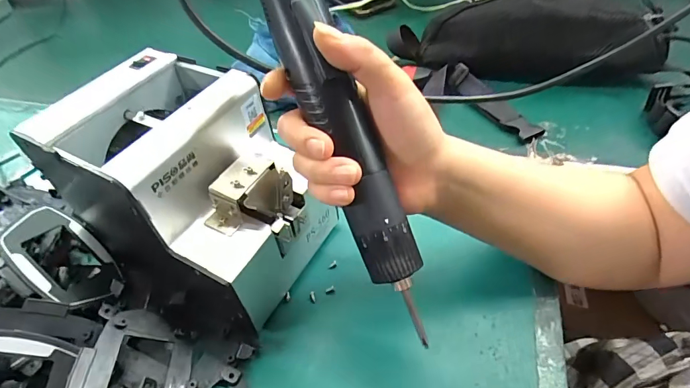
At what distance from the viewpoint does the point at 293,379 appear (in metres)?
0.28

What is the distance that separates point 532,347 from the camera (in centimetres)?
29.0

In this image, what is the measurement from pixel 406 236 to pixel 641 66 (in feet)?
1.43

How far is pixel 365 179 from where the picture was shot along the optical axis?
0.23 m

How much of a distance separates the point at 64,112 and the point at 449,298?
0.32 meters

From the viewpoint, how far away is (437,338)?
30.1 cm

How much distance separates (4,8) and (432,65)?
2.876 ft

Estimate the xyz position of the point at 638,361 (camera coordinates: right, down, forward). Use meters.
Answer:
(0.290, 0.166, 0.409)

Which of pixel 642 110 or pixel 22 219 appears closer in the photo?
pixel 22 219

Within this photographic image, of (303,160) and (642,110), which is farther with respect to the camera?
(642,110)

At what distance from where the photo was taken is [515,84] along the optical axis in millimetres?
508

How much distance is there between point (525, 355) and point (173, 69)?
0.34 meters

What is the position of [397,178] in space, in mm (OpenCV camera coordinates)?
(32, -10, 246)

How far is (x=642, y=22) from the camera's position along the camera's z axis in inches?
18.17

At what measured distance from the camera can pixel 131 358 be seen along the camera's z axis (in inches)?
11.35

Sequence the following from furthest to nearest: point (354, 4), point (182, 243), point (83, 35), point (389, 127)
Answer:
point (83, 35)
point (354, 4)
point (182, 243)
point (389, 127)

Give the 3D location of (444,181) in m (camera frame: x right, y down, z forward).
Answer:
(0.063, -0.008, 0.255)

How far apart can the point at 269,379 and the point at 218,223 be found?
0.380 feet

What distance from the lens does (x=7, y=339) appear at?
257 millimetres

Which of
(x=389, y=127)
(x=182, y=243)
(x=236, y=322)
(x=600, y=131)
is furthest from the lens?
(x=600, y=131)

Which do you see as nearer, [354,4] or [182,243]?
[182,243]

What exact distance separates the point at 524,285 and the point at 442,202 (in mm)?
118

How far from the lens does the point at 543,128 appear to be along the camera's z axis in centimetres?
44.1
